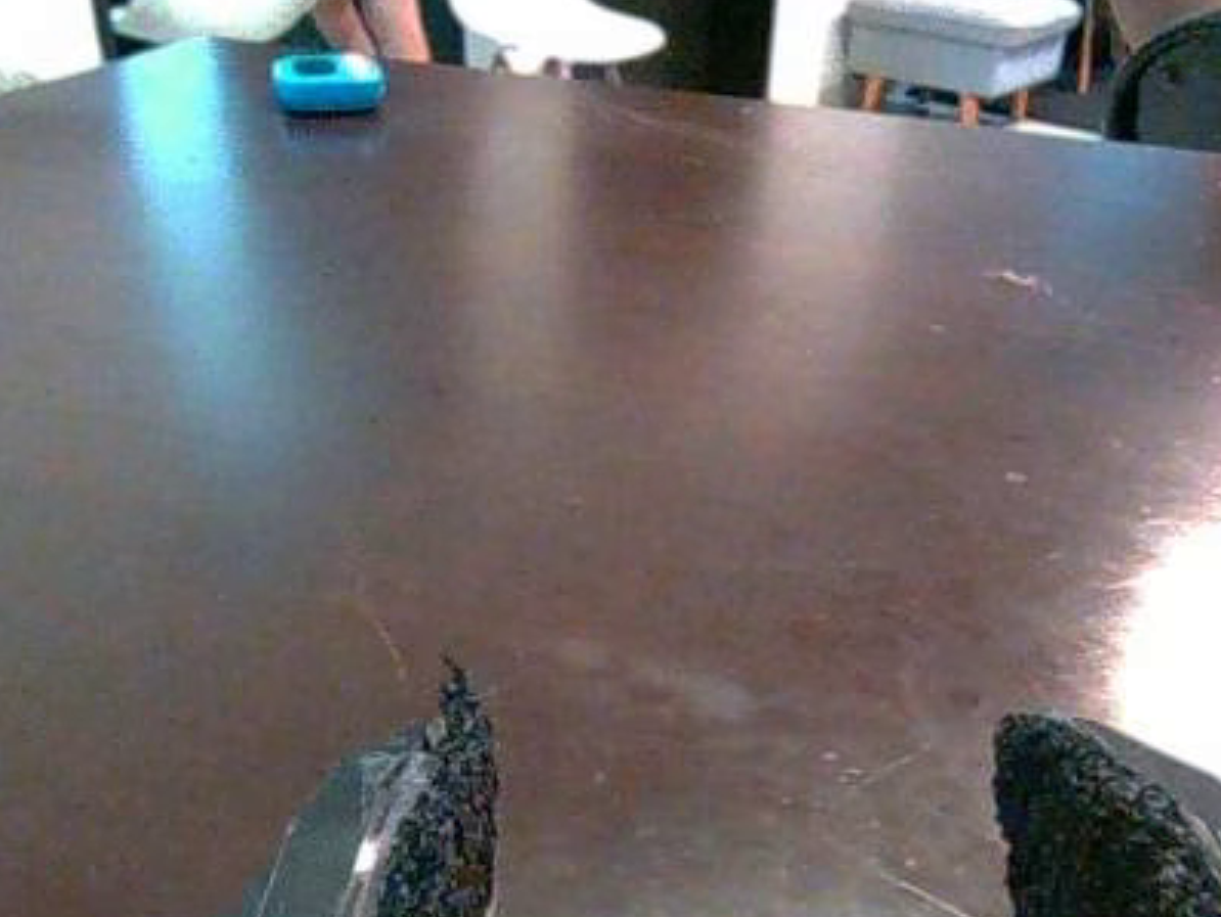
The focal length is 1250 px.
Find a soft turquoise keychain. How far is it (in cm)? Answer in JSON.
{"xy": [311, 81], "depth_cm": 67.6}
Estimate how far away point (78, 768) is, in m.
0.233
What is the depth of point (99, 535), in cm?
30.4
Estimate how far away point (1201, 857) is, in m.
0.083
